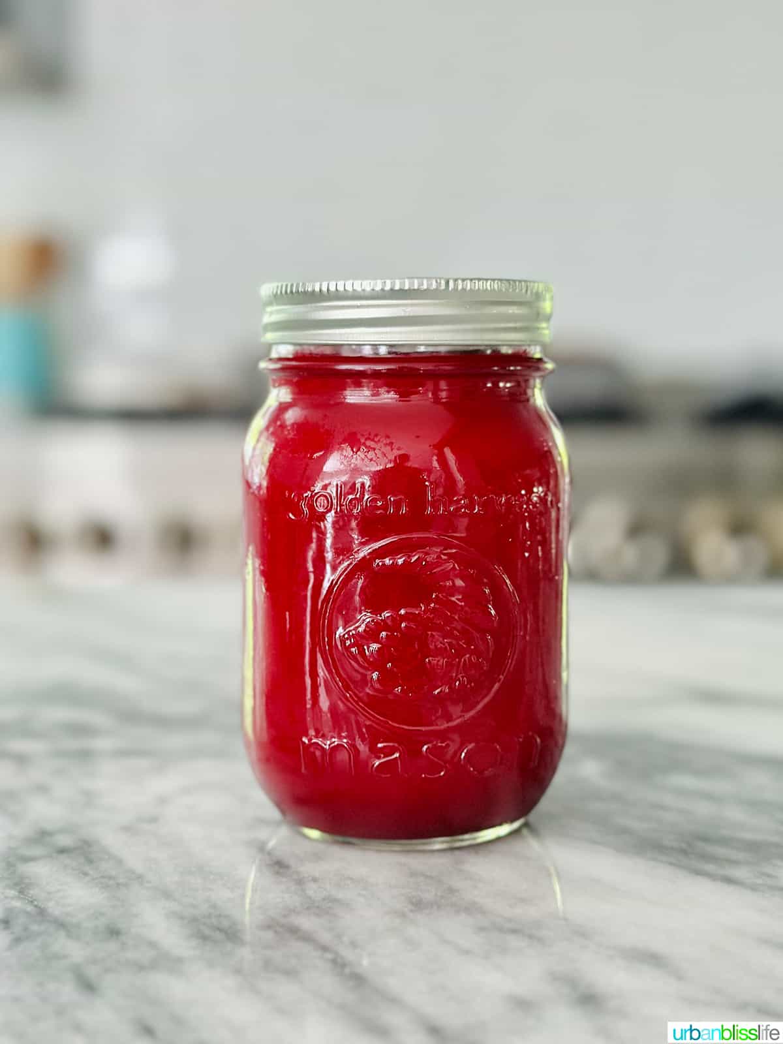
Question: How far do you reckon the mason jar at (405, 558) is from the silver metal jar lid at (407, 311), in inches? Just the number.
Answer: 2.3

Question: How far do you reckon the point at (79, 836) is from the point at (711, 813), in inches? Just the number.
Answer: 6.3

Question: How far do you reckon the point at (434, 457) is from the point at (550, 880), in inches? Just the number.
Answer: 4.0

Question: I'm checking: the mason jar at (405, 558) further than 30 in from the camera? (yes/no)
Answer: No.

Question: Quick one: depth of the silver metal jar lid at (407, 311), in inches? Just the number.
Answer: 17.9

Question: How far is the point at (711, 813) from where the picture was taken, in inches? Just the number.
Answer: 19.6

